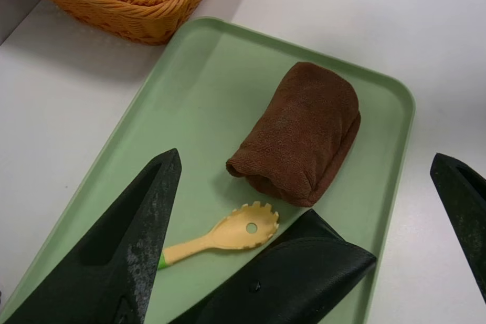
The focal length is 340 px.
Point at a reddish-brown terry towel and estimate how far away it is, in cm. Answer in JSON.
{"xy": [290, 155], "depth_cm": 26.4}
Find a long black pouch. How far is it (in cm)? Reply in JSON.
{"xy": [264, 307], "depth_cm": 24.6}
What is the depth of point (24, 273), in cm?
27.1
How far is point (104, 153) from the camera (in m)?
0.312
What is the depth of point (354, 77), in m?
0.376
